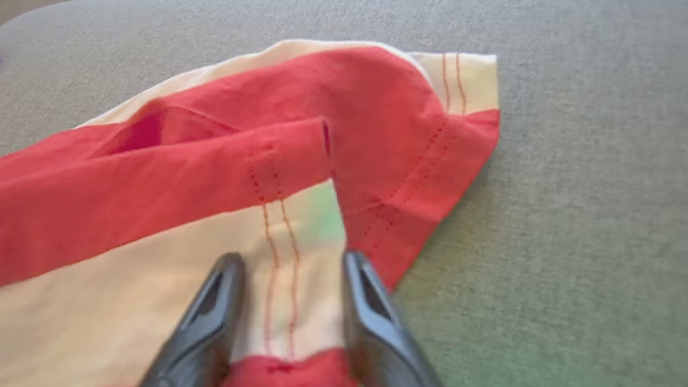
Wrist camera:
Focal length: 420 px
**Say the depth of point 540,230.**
15.5 cm

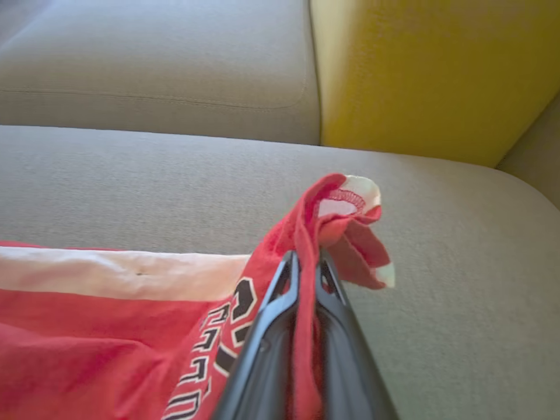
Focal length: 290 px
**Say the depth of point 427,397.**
18.6 cm

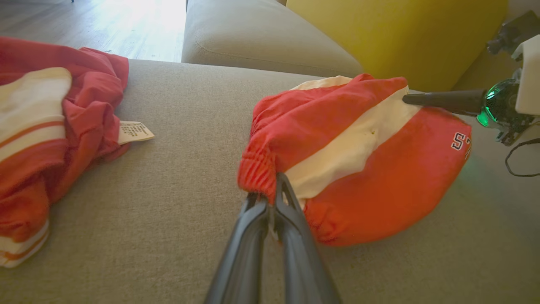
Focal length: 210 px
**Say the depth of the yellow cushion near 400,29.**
60.5 cm

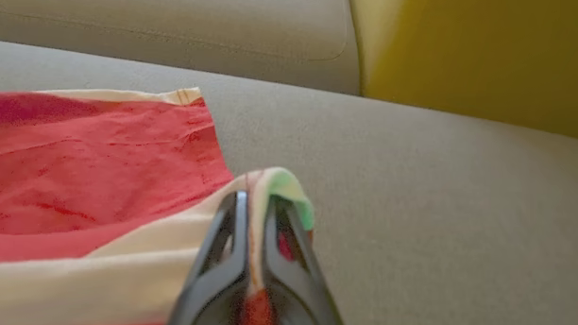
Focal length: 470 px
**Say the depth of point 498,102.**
56.2 cm

